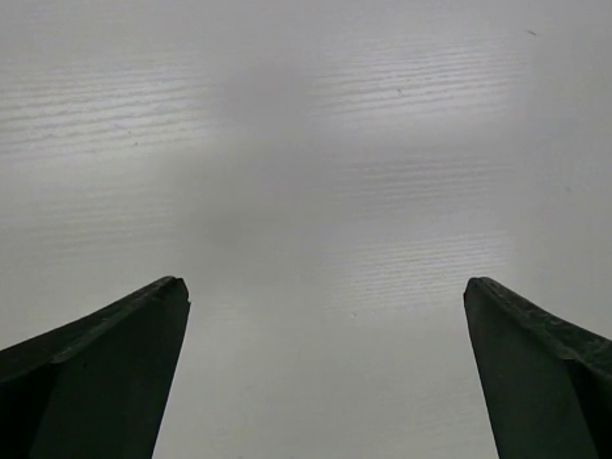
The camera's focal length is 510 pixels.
Roughly how far is the bare white table at pixel column 342, row 105 from the surface at column 42, row 345 in the actual scene? Report lengths in millimetres. Answer: 236
What depth would a depth sensor at the camera report for the bare white table at pixel column 342, row 105? Report lengths in millimetres. Answer: 301
How far into the scene is the surface at column 267, row 17, counting from the camera? Report lengths in millimetres. Answer: 285
What's the as-the-crow-flies distance from the surface at column 202, row 13 to the surface at column 442, row 279? Report lengths in millimetres. Answer: 216
Which of the surface at column 337, row 20 or the surface at column 42, row 345 is the shorter distance from the camera? Answer: surface at column 42, row 345
Say how much deeper the surface at column 442, row 279 sits than the surface at column 202, row 13. Report lengths in millimetres. Answer: 54
For this image, determine the depth of the surface at column 572, row 12. Report lengths in millimetres. Answer: 306
